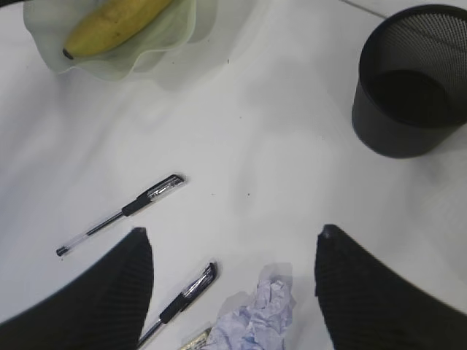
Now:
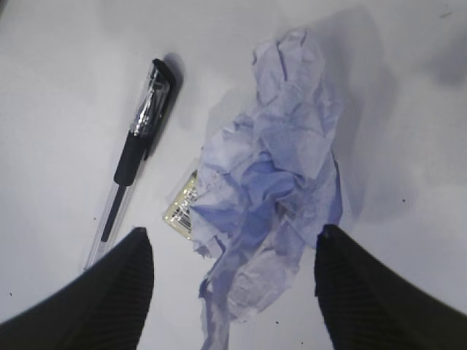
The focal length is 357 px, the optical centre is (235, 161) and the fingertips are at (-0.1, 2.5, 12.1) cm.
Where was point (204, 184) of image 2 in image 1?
[213, 338]
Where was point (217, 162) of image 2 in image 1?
[224, 328]
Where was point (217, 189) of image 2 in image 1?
[220, 343]
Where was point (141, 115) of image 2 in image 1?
[192, 287]
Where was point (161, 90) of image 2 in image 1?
[207, 278]
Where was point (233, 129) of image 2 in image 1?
[238, 314]
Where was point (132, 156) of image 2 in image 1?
[175, 304]
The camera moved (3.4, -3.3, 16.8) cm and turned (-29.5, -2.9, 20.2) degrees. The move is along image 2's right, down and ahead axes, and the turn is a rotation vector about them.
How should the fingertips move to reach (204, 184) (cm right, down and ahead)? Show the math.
Match in image 1: (213, 338)
Lens distortion: small
Without the rotation = (213, 338) rotated by (29.5, 2.9, -20.2) degrees = (258, 139)
Shift in x = 258 − 204 = 54 px
Pixels from centre = 258 − 235 = 23 px
Depth = (focal length × move right − pixels from centre × move ahead) / shift = (357 × 3.4 − 23 × 16.8) / 54 = (1213.8 − 386.4) / 54 = 827.4 / 54 = 15.3 cm
Right of the camera = (x − centre x) × depth / focal length = (204 − 235) × 15.3 / 357 = -1.3 cm
Down from the camera = (y − centre y) × depth / focal length = (184 − 161) × 15.3 / 357 = 1.0 cm
From the fingertips = (right, down, depth) − fingertips = (-1.3, 1.0, 15.3) − (-0.1, 2.5, 12.1) = (-1.2, -1.5, 3.2) cm
Between the fingers? no
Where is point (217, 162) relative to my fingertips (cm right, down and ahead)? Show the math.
Match in image 1: (224, 328)
Lens distortion: small
Without the rotation = (224, 328) rotated by (29.5, 2.9, -20.2) degrees = (265, 128)
Shift in x = 265 − 217 = 48 px
Pixels from centre = 265 − 235 = 30 px
Depth = (focal length × move right − pixels from centre × move ahead) / shift = (357 × 3.4 − 30 × 16.8) / 48 = (1213.8 − 504) / 48 = 709.8 / 48 = 14.8 cm
Right of the camera = (x − centre x) × depth / focal length = (217 − 235) × 14.8 / 357 = -0.7 cm
Down from the camera = (y − centre y) × depth / focal length = (162 − 161) × 14.8 / 357 = 0.0 cm
From the fingertips = (right, down, depth) − fingertips = (-0.7, 0.0, 14.8) − (-0.1, 2.5, 12.1) = (-0.6, -2.5, 2.7) cm
Between the fingers? no
